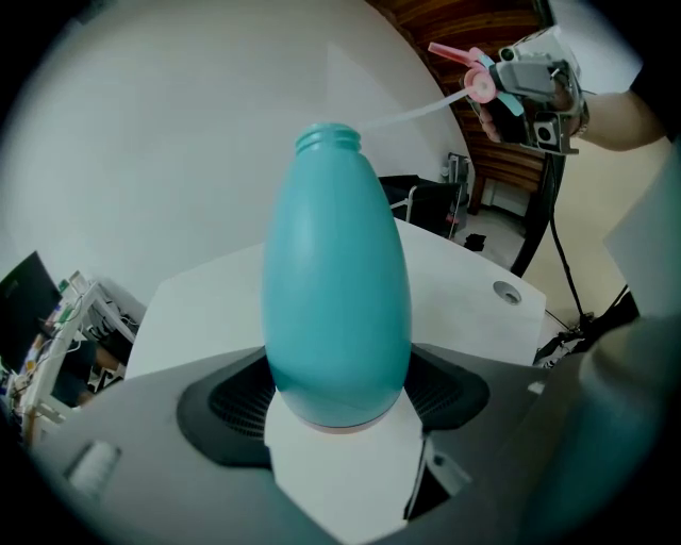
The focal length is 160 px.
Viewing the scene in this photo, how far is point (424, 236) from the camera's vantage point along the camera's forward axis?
43.1 centimetres

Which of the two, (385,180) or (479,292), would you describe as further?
(385,180)

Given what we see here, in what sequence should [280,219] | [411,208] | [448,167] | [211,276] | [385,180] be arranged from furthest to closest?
[448,167], [385,180], [411,208], [211,276], [280,219]

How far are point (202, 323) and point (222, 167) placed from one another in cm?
79.6

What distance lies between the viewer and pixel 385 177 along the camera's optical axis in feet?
4.347

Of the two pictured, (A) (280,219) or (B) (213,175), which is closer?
(A) (280,219)

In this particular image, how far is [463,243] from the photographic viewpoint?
5.904 feet

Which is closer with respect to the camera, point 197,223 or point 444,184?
point 197,223

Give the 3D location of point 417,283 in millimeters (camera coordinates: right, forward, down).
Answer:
(148, 293, 28)

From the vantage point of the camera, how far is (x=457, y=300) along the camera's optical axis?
25.0cm

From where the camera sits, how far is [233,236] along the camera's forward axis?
2.675ft

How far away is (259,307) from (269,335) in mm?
248

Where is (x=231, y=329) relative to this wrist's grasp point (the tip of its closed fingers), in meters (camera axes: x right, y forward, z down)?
(-0.196, 0.125, 0.050)

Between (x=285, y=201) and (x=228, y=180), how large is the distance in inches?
36.56

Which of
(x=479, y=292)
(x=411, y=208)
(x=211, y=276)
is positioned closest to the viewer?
(x=479, y=292)

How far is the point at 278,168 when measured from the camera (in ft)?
2.517

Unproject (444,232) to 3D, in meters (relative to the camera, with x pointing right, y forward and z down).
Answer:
(1.119, 1.548, -0.401)

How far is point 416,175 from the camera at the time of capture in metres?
1.527

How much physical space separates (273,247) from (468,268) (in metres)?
0.403

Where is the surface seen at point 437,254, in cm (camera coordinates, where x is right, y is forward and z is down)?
(23.7, 35.8, -3.6)

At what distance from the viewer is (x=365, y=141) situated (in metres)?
1.111

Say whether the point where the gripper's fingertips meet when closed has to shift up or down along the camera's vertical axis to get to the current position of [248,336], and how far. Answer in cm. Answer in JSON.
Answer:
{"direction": "down", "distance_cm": 5.5}

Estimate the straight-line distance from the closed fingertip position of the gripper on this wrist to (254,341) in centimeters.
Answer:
18.9

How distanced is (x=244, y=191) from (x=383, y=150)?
3.991 feet

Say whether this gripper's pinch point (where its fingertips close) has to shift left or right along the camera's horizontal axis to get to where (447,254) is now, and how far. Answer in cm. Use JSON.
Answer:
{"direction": "right", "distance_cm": 25.4}

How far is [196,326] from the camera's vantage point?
234mm

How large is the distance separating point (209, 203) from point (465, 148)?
3.361 m
